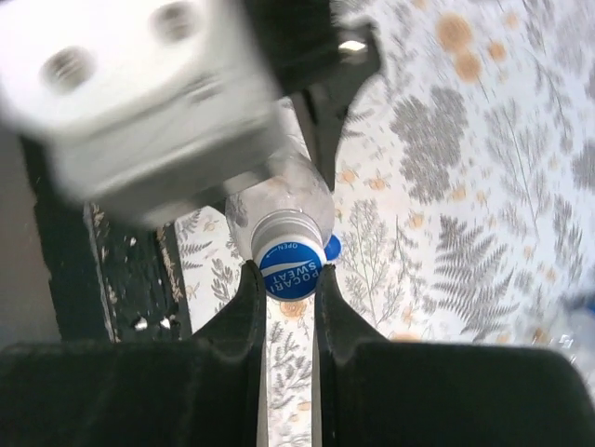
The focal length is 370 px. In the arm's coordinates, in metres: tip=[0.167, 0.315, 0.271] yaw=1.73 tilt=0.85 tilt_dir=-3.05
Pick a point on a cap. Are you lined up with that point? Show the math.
Cap: pixel (290, 258)
Going straight down, the gripper lands at: (280, 239)
Error right in the picture ≈ -0.002 m
Error up in the picture ≈ 0.007 m (measured in the arm's xy plane; from this camera angle, the point appears below the landing spot)
Picture right, in the arm's axes = (cos(yaw), sin(yaw)) = (cos(1.73), sin(1.73)) = (-0.159, 0.987)
Picture up, in the arm's axes = (-sin(yaw), cos(yaw)) = (-0.987, -0.159)
Move = error right × picture right + error up × picture up = -0.002 × (-0.159, 0.987) + 0.007 × (-0.987, -0.159) = (-0.007, -0.003) m
New position = tip + move = (0.167, 0.315) + (-0.007, -0.003) = (0.160, 0.312) m
Length of the move = √((-0.007)² + (-0.003)²) = 0.008 m
Lined up (within 0.02 m)? 0.008 < 0.02, so yes
